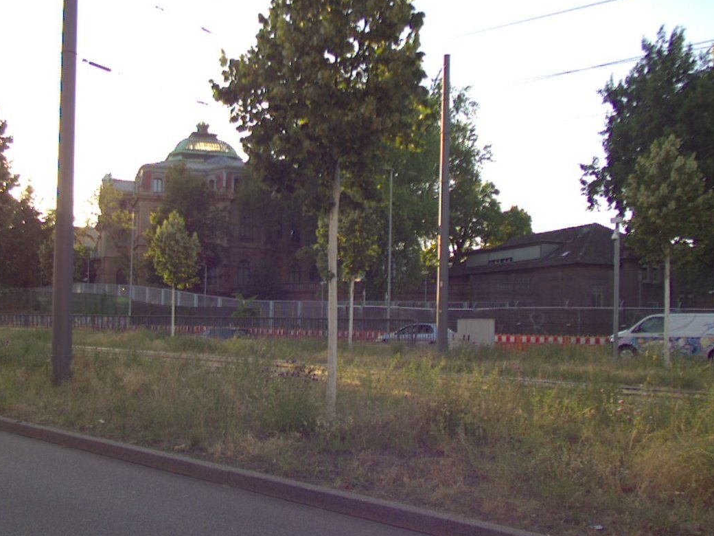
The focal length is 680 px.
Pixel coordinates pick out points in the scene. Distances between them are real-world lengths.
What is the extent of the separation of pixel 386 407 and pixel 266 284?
5707 centimetres

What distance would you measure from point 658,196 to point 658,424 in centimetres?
1196

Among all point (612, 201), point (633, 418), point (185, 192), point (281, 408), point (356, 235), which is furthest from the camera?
point (185, 192)

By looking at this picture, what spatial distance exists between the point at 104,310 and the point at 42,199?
69.4 ft

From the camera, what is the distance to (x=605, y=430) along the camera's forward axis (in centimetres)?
804

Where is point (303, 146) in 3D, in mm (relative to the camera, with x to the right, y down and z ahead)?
(-580, -1261, 7370)

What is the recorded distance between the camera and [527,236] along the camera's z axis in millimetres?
77936

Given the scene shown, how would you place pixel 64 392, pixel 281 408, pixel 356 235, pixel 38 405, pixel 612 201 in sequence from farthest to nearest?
pixel 612 201 > pixel 356 235 > pixel 64 392 > pixel 38 405 > pixel 281 408

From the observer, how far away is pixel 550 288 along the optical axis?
6404 cm

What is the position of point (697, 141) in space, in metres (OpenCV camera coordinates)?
(15.30, -5.56, 34.21)

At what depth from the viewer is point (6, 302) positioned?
69.3 m

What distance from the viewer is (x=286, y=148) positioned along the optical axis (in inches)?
321

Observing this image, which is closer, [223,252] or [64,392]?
[64,392]

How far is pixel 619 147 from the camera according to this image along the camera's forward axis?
3795 centimetres

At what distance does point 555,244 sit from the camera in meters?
67.0

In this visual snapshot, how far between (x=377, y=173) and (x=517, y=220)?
252 ft

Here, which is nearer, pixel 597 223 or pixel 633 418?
pixel 633 418

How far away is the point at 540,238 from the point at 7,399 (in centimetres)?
7004

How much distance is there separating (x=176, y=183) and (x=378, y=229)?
4685 centimetres

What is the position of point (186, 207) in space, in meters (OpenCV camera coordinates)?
(-17.06, -5.90, 67.17)

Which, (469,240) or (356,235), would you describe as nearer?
(356,235)

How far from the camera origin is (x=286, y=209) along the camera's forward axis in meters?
72.6

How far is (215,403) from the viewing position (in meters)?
9.03
